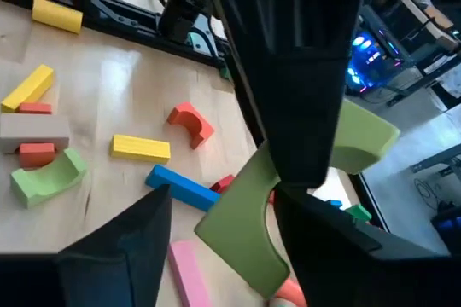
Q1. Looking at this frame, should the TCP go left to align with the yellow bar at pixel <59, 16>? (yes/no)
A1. Yes.

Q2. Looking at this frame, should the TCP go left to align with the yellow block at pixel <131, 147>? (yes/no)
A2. Yes.

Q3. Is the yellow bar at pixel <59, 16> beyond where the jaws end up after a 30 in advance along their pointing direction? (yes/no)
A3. No.

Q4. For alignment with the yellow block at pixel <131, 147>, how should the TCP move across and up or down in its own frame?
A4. You'd move 8.5 cm left and 5.5 cm down.

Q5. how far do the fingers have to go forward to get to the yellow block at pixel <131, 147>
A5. Roughly 21.7 cm ahead of the tips.

